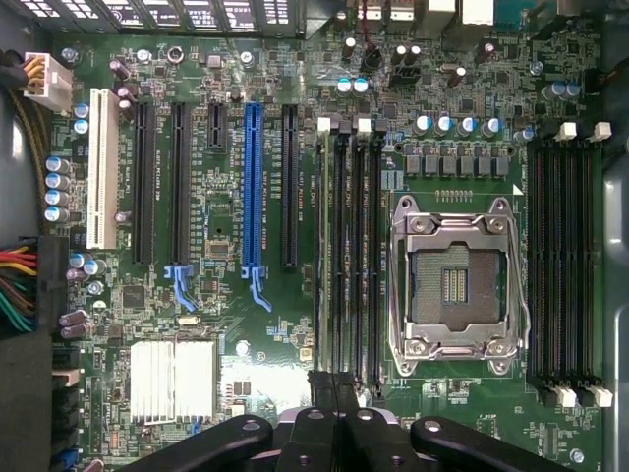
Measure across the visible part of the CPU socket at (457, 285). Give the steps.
Real size ~ 8.3 cm
Endpoints: (457, 215), (458, 359)
Apparent size = sqrt((458 - 457)**2 + (359 - 215)**2) = 144 px
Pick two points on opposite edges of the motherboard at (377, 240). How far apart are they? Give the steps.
Real size ~ 30.7 cm
Endpoints: (70, 243), (600, 239)
Apparent size = sqrt((600 - 70)**2 + (243 - 239)**2) = 530 px
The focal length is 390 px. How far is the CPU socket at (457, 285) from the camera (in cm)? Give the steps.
Depth = focal length * real size / apparent size = 390 * 8.3 / 144 = 22.5 cm
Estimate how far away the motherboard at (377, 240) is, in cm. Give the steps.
Depth = focal length * real size / apparent size = 390 * 30.7 / 530 = 22.6 cm
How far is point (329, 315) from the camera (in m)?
0.221
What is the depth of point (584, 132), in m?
0.212
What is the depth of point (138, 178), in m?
0.215
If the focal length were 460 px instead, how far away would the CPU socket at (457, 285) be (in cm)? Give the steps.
Depth = focal length * real size / apparent size = 460 * 8.3 / 144 = 26.5 cm
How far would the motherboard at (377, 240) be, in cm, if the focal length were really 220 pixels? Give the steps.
Depth = focal length * real size / apparent size = 220 * 30.7 / 530 = 12.7 cm
